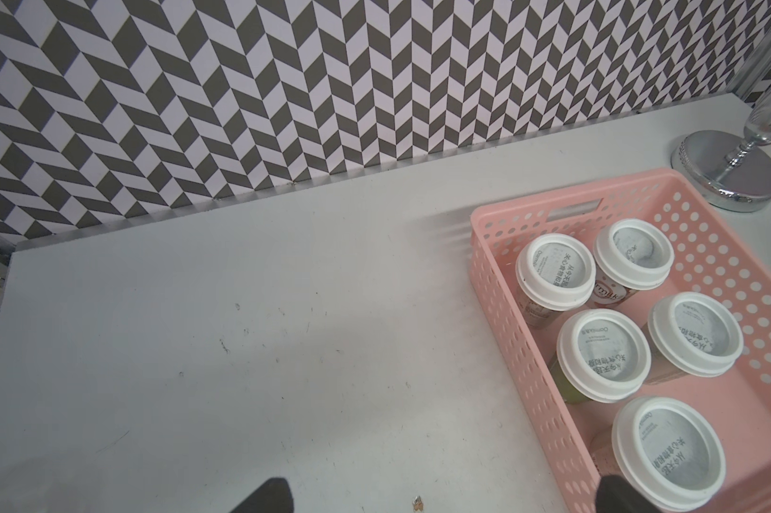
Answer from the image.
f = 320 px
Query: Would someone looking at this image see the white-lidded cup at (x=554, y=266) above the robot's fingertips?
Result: Yes.
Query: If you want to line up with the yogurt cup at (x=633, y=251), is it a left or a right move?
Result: Hmm, right.
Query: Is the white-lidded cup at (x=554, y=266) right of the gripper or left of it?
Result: Easy: right.
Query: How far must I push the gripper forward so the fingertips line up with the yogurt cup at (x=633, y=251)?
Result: 24.8 centimetres more.
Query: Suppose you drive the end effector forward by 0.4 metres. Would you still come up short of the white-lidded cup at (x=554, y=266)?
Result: no
